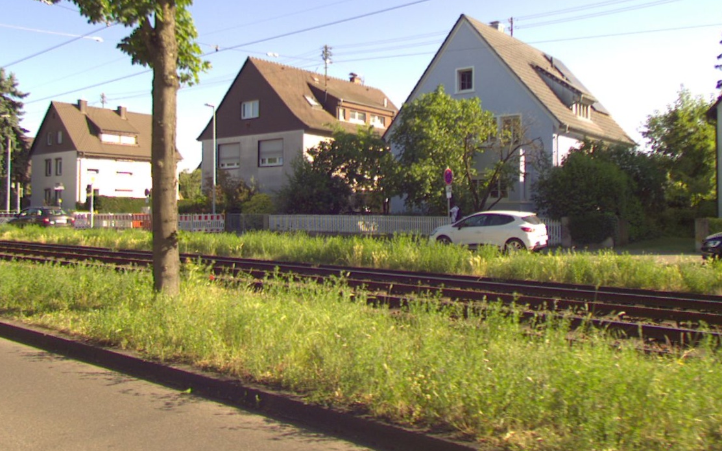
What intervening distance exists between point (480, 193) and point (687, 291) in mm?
17740

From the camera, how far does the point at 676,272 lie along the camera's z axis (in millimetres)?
12011

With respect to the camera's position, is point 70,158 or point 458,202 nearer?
point 458,202

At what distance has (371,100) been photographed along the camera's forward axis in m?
52.3

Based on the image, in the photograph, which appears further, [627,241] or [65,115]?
[65,115]

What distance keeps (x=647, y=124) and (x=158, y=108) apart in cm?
4356

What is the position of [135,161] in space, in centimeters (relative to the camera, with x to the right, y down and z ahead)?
(-2192, -606, 6140)

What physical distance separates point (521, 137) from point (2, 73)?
167 feet

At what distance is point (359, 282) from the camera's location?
46.3ft

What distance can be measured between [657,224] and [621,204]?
11219 mm

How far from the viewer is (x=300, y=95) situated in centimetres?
4395

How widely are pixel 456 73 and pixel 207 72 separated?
1066 inches

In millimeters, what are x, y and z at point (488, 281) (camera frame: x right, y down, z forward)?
(2561, 1088, 13393)

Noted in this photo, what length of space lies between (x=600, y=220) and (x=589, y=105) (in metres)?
14.2

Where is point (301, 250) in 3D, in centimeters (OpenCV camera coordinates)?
(-159, 65, 1714)

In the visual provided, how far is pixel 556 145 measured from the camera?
1218 inches

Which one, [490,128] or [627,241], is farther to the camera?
[490,128]

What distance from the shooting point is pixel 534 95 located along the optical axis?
102 feet

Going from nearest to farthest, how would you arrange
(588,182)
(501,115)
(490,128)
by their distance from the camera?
(588,182)
(490,128)
(501,115)

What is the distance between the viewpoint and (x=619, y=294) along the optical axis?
11213 mm

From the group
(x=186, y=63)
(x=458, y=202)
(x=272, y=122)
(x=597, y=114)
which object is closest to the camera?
(x=186, y=63)

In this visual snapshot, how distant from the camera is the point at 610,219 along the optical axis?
23220 mm

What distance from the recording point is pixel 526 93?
31.4 meters
